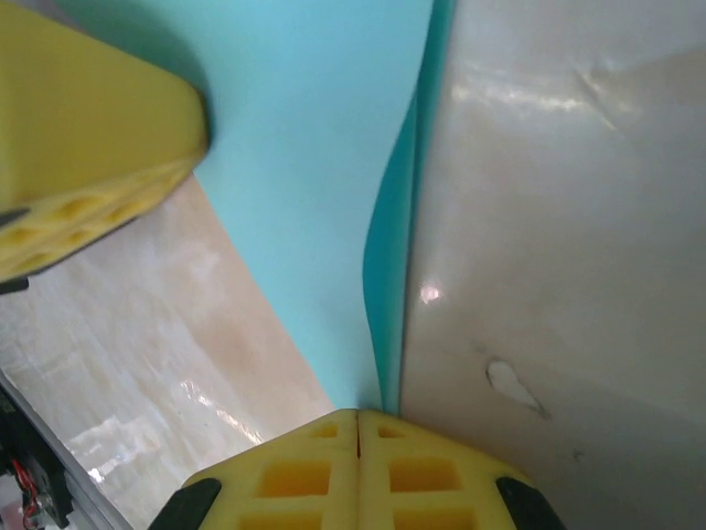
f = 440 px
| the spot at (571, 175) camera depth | 5.5 cm |
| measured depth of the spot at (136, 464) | 20.0 cm |
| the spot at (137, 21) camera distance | 9.8 cm |
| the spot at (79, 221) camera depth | 8.8 cm |
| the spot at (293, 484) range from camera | 7.2 cm |
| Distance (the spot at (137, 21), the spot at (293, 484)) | 10.4 cm |
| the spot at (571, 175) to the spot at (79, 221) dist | 9.1 cm |
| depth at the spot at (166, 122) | 8.4 cm |
